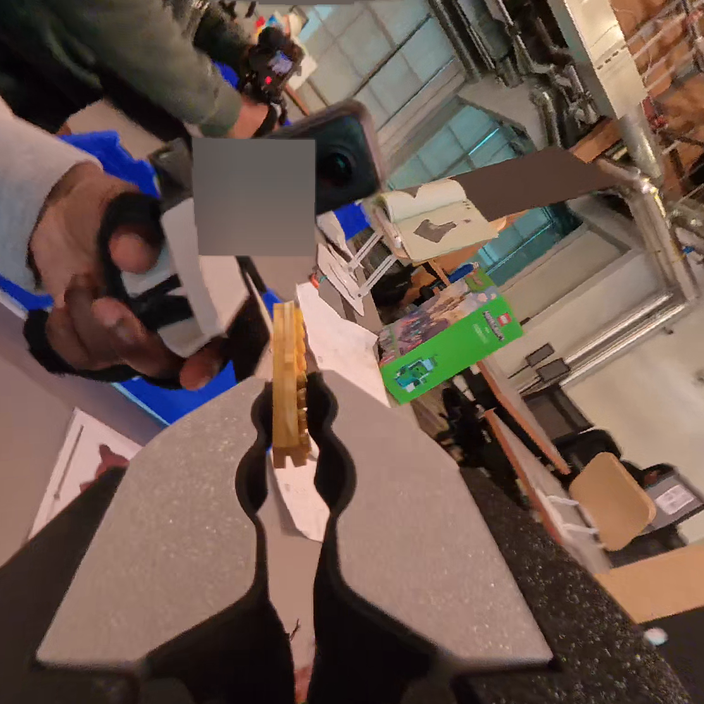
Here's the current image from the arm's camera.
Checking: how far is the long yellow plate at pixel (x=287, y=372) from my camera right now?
about 13.2 centimetres
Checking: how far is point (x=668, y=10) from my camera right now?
about 462.7 centimetres
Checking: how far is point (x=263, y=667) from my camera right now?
about 32.3 centimetres
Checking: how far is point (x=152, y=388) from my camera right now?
about 42.5 centimetres
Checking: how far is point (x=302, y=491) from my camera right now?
about 56.1 centimetres
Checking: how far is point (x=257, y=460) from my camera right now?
about 9.4 centimetres
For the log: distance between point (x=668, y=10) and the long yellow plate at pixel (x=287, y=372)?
about 568.4 centimetres
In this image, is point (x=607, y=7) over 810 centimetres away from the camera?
no
